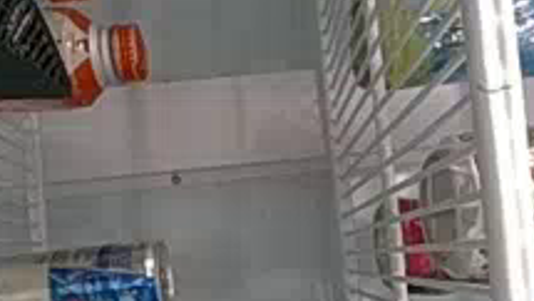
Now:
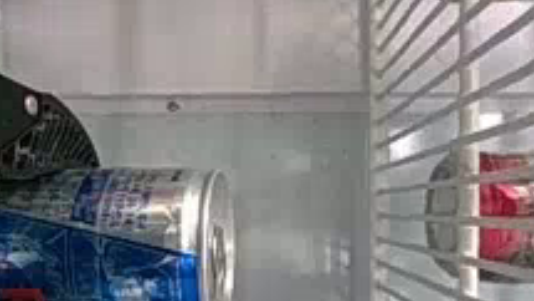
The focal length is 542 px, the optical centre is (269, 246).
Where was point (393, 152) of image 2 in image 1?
[353, 202]
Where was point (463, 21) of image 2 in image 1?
[376, 110]
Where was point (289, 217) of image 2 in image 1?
[277, 260]
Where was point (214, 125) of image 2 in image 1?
[211, 192]
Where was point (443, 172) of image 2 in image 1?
[380, 216]
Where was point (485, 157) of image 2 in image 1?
[403, 202]
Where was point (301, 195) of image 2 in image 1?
[286, 241]
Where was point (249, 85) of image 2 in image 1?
[236, 158]
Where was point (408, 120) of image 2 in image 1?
[365, 174]
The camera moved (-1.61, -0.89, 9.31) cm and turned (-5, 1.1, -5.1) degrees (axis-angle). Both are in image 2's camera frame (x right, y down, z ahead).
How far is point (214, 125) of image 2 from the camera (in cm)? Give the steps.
Same point in image 1: (211, 192)
Lens distortion: small
With the camera's turn undone = (211, 192) rotated by (5, -1.1, 5.1) degrees = (207, 138)
Parallax in y = 138 - 125 = 13 px
Pixels from centre = 138 - 246 = -108 px
Depth = (focal length * move down - pixels from centre * move ahead) / parallax = (542 * (-0.89) - (-108) * 9.31) / 13 = (-482.38 - (-1005.48)) / 13 = 523.1 / 13 = 40.2 cm
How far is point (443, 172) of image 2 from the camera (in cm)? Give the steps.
Same point in image 1: (380, 216)
Lens distortion: small
With the camera's turn undone = (380, 216) rotated by (5, -1.1, 5.1) degrees = (374, 178)
Parallax in x = 374 - 443 = -69 px
Pixels from centre = 374 - 269 = 105 px
Depth = (focal length * move right - pixels from centre * move ahead) / parallax = (542 * (-1.61) - 105 * 9.31) / (-69) = (-872.62 - 977.55) / (-69) = -1850.17 / (-69) = 26.8 cm
